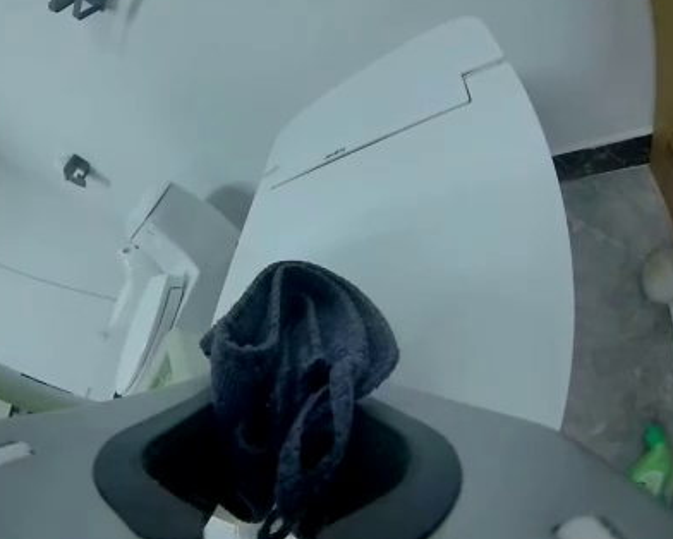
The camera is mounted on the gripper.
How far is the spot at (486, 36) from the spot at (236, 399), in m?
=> They're about 0.383 m apart.
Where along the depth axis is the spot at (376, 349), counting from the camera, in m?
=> About 0.096 m from the camera.
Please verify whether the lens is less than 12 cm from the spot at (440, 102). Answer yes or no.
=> No
